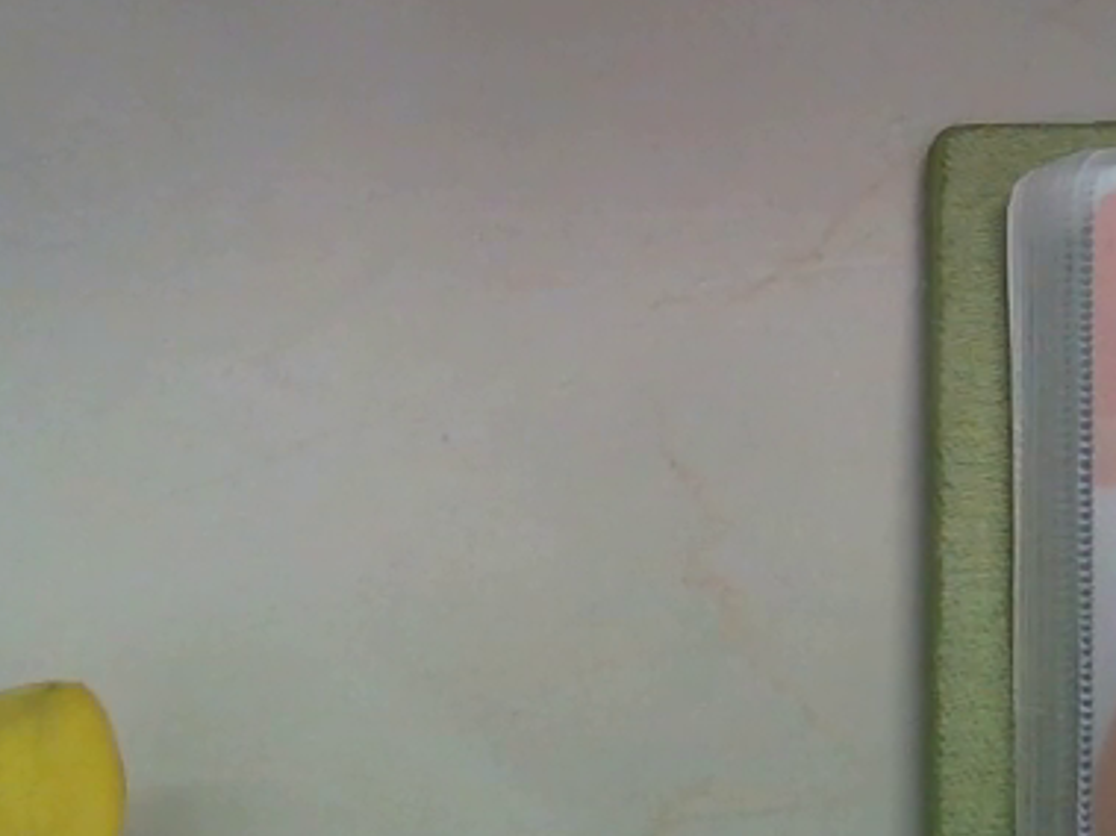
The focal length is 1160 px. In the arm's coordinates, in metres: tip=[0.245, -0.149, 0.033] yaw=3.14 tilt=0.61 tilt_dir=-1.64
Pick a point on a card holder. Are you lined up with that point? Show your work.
Card holder: at (967, 578)
Spot straight below the gripper: (683, 699)
Offset right in the picture ≈ 0.027 m
Offset up in the picture ≈ 0.011 m
Picture right, in the arm's axes = (cos(yaw), sin(yaw)) = (cos(3.14), sin(3.14)) = (-1.000, 0.002)
Picture up, in the arm's axes = (-sin(yaw), cos(yaw)) = (-0.002, -1.000)
Move = offset right × picture right + offset up × picture up = 0.027 × (-1.000, 0.002) + 0.011 × (-0.002, -1.000) = (-0.027, -0.011) m
Goal = tip + move = (0.245, -0.149) + (-0.027, -0.011) = (0.218, -0.160) m
Length of the move = √((-0.027)² + (-0.011)²) = 0.029 m
Lined up (within 0.02 m)? 0.029 ≥ 0.02, so no
